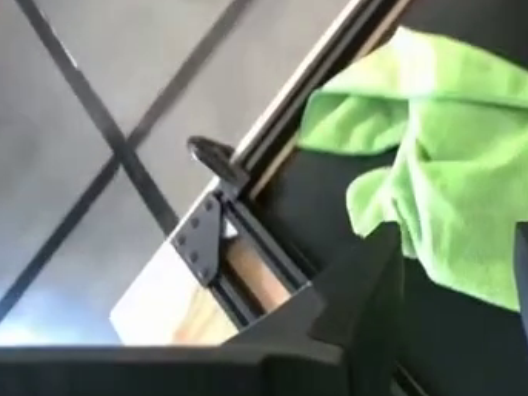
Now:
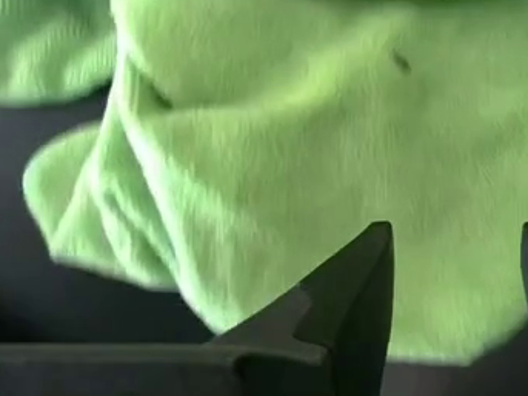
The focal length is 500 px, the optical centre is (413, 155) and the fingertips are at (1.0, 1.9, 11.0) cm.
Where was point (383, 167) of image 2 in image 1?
out of view
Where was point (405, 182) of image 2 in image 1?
out of view
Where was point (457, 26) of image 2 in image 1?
out of view
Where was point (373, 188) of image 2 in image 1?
out of view
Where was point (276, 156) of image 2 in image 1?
[478, 188]
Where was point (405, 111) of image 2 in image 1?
out of view
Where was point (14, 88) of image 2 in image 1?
[350, 146]
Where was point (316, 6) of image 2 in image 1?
[508, 116]
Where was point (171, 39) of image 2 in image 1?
[436, 127]
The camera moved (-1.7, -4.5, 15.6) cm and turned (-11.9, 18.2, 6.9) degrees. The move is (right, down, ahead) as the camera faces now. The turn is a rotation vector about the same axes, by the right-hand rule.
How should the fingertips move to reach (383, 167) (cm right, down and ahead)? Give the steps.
Match in image 1: out of view, so can't triangulate
Estimated depth ≈ 18.0 cm
Right of the camera = (x - centre x) × depth / focal length = (383 - 413) × 18.0 / 500 = -1.1 cm
Down from the camera = (y - centre y) × depth / focal length = (167 - 155) × 18.0 / 500 = 0.4 cm
From the fingertips = (right, down, depth) - fingertips = (-1.1, 0.4, 18.0) - (1.0, 1.9, 11.0) = (-2.1, -1.5, 7.0) cm
Between the fingers? no
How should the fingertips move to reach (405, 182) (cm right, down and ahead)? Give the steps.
Match in image 1: out of view, so can't triangulate
Estimated depth ≈ 18.2 cm
Right of the camera = (x - centre x) × depth / focal length = (405 - 413) × 18.2 / 500 = -0.3 cm
Down from the camera = (y - centre y) × depth / focal length = (182 - 155) × 18.2 / 500 = 1.0 cm
From the fingertips = (right, down, depth) - fingertips = (-0.3, 1.0, 18.2) - (1.0, 1.9, 11.0) = (-1.3, -0.9, 7.2) cm
Between the fingers? no
